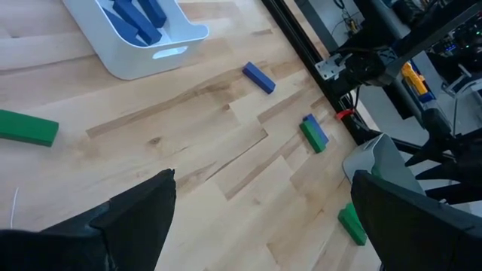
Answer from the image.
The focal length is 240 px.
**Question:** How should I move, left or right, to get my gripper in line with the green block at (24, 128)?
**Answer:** left

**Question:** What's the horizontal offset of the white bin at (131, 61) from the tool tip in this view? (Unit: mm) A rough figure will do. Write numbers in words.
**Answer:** left one hundred fifty millimetres

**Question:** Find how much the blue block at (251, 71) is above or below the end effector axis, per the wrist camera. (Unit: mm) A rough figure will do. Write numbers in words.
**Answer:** up fourteen millimetres

